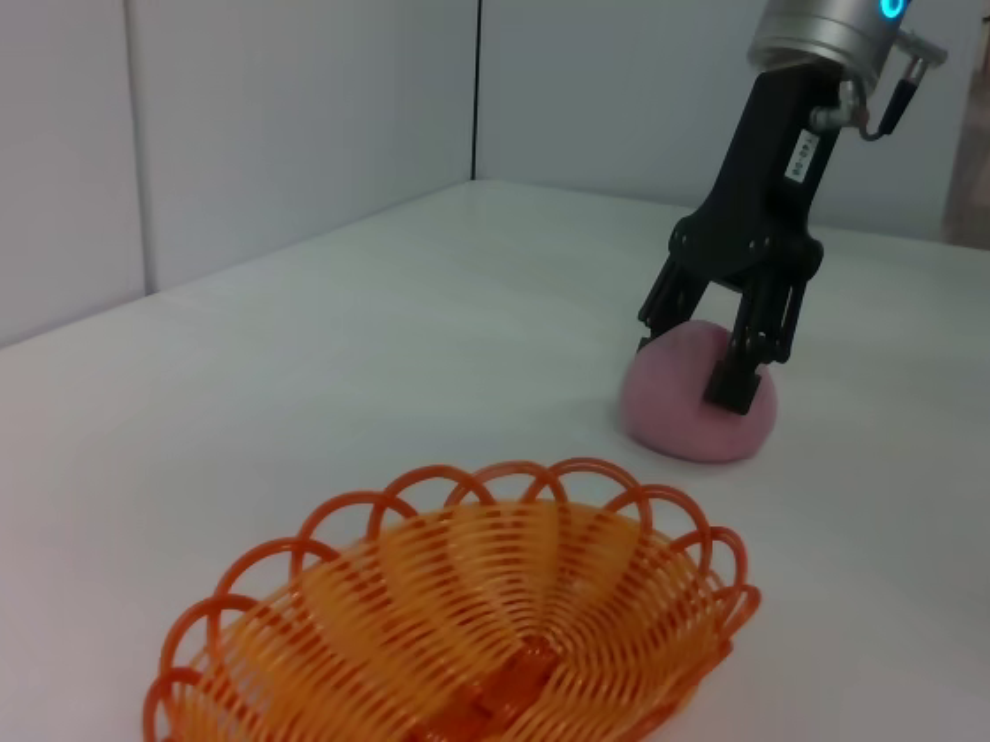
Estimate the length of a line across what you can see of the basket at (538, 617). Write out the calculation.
Physical span ≈ 13.6 cm
Opposite edges: (202, 600), (759, 600)
Span in pixels = 759 − 202 = 557 px
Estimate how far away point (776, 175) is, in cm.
39.3
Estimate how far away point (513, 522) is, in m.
0.323
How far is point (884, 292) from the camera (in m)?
0.643
